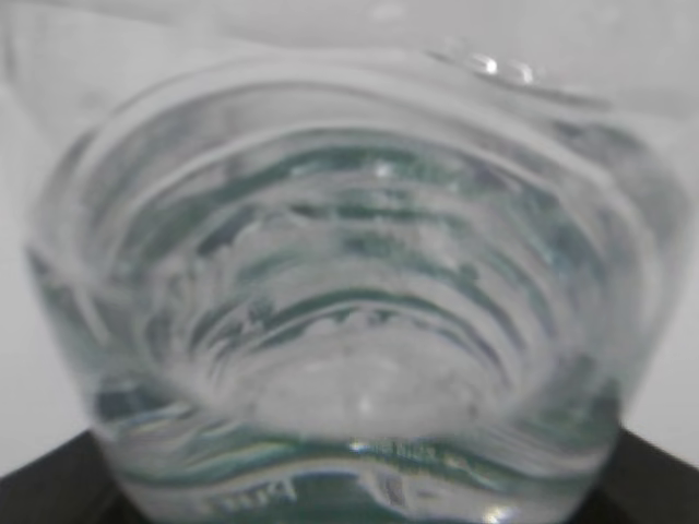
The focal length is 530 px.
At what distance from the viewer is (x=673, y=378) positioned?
18.5 centimetres

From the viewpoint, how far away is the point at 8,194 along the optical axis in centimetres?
25.5

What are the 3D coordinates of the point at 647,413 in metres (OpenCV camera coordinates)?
(0.096, 0.055, 0.175)

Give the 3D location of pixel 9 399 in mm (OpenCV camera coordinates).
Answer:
(-112, 51, 177)

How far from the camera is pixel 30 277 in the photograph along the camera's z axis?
0.221 m

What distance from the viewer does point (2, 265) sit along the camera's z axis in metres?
0.224

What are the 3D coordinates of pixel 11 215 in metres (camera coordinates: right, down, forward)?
(-0.155, -0.012, 0.247)

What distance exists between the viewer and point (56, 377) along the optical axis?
0.603 feet

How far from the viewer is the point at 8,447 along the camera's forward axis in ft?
0.540

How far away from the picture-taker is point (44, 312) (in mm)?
207

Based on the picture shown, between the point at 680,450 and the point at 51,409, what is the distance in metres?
0.198

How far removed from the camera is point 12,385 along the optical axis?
181 millimetres

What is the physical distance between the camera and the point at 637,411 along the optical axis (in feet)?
0.578
